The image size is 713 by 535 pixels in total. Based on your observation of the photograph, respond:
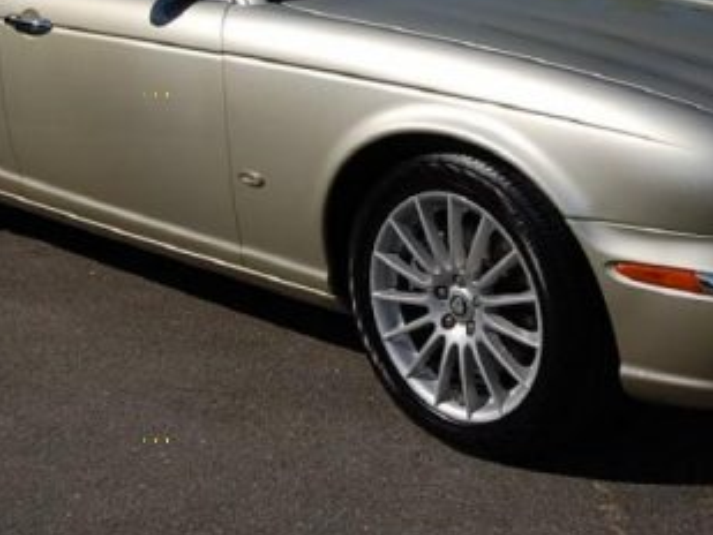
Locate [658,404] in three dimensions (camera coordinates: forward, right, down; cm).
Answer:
(343, 75, 34)

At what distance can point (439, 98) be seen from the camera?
3.28 meters

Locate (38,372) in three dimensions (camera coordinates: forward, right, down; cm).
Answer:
(421, -95, 31)

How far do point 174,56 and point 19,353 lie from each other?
1105 millimetres

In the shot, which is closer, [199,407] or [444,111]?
[444,111]

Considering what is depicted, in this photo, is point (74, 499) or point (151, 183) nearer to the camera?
point (74, 499)

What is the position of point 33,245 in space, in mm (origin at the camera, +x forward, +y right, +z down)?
(5471, -1265, -89)

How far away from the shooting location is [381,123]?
11.2 feet

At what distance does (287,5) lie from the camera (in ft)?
12.3

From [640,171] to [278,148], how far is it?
112 cm

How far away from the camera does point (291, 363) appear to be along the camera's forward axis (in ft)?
13.6

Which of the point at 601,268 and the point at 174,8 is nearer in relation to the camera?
the point at 601,268

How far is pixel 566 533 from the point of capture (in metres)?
3.10

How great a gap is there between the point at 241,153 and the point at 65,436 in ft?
2.94

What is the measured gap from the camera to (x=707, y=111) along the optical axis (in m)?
2.95

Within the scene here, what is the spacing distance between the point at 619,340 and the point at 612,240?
0.24m

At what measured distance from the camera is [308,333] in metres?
4.38

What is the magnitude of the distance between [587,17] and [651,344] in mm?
963

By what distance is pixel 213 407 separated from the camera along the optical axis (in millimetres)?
3883

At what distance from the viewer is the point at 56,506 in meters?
3.38

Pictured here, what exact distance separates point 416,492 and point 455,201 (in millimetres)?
703
